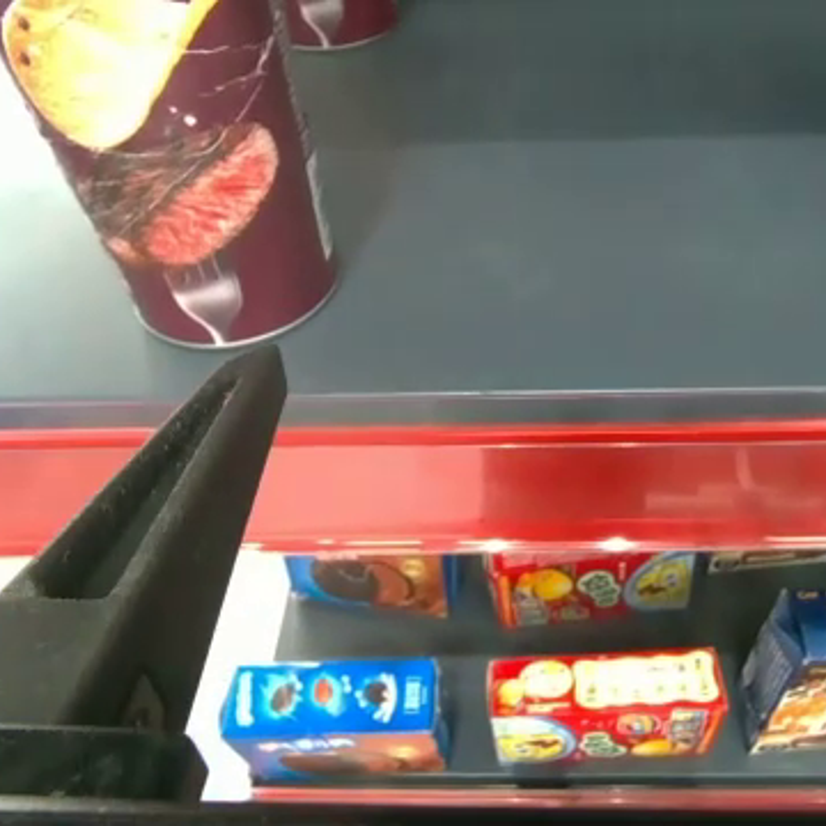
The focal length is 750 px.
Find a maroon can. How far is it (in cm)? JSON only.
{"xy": [152, 76], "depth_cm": 17.2}
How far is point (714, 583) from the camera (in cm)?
61.0
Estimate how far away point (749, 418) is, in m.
0.21
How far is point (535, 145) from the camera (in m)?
0.29
